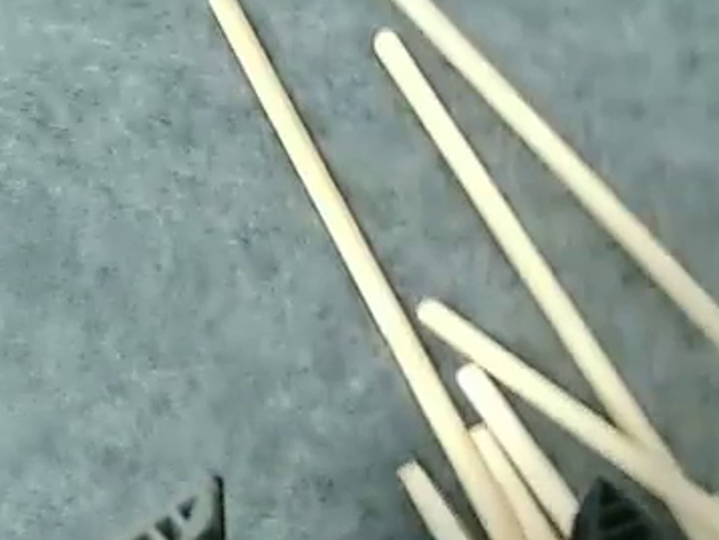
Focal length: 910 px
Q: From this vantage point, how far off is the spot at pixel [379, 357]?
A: It's 0.183 m away.
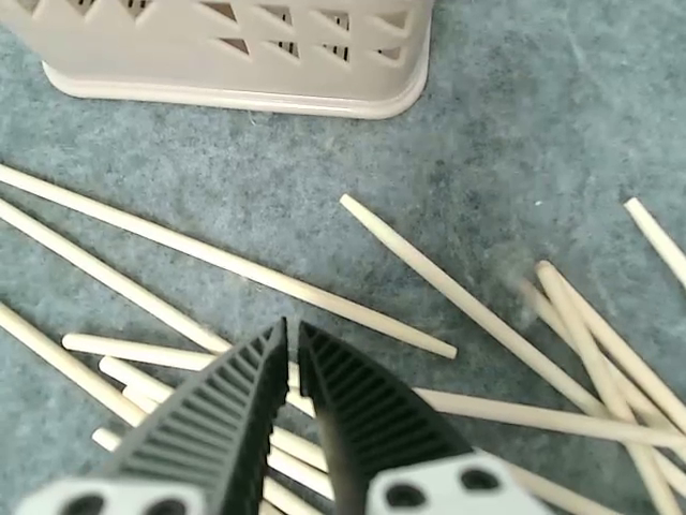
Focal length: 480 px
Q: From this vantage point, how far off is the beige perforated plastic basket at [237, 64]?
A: It's 0.160 m away.
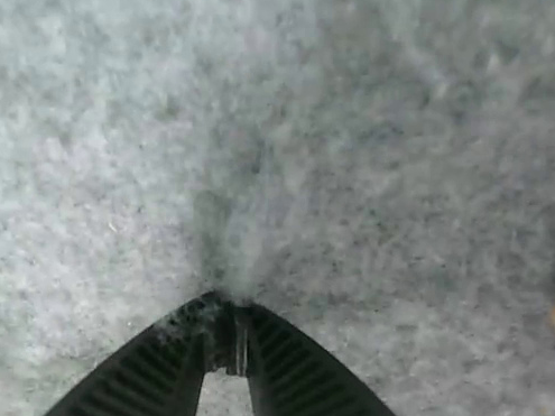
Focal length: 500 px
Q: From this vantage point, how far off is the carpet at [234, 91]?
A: It's 0.100 m away.
